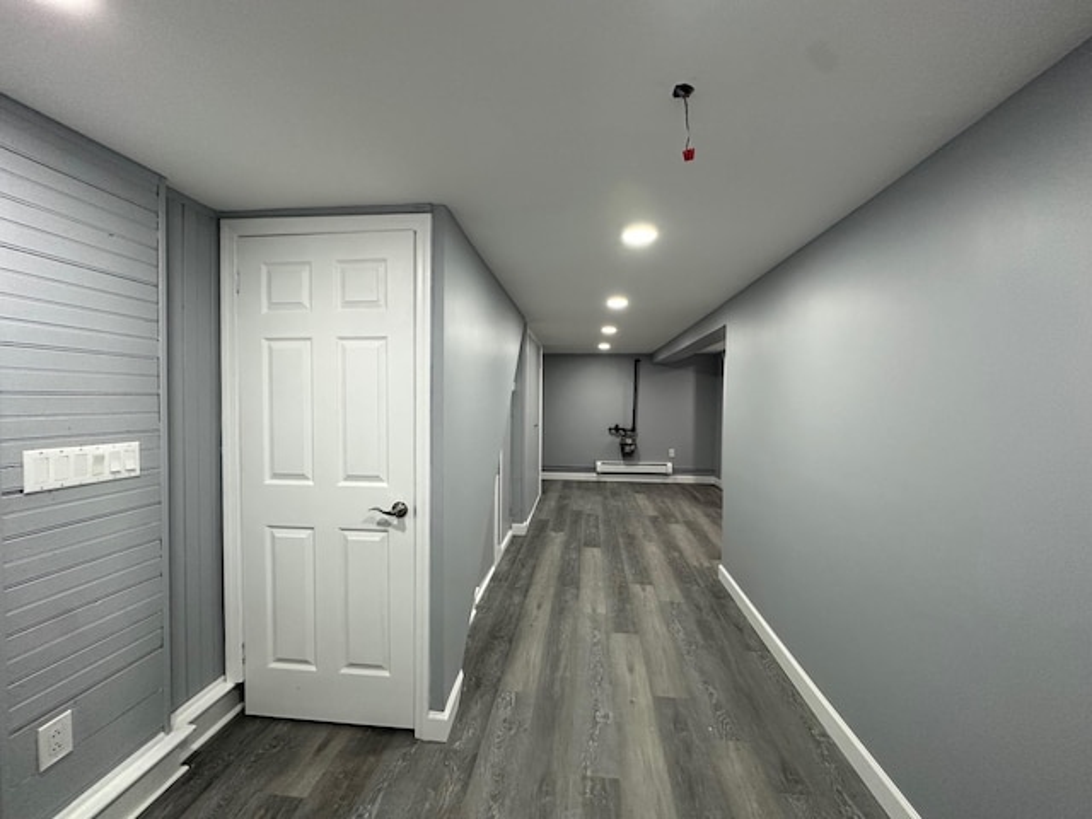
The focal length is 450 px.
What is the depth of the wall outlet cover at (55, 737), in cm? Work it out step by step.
Edges: (70, 709), (40, 772)
True size ~ 21.1 cm
Apparent size = sqrt((70 - 40)**2 + (772 - 709)**2) = 70 px
Distance from the camera = focal length * true size / apparent size = 450 * 21.1 / 70 = 135.6 cm
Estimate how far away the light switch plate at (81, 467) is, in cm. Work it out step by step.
Edges: (22, 472), (140, 461)
True size ~ 37.2 cm
Apparent size = sqrt((140 - 22)**2 + (472 - 461)**2) = 119 px
Distance from the camera = focal length * true size / apparent size = 450 * 37.2 / 119 = 140.7 cm
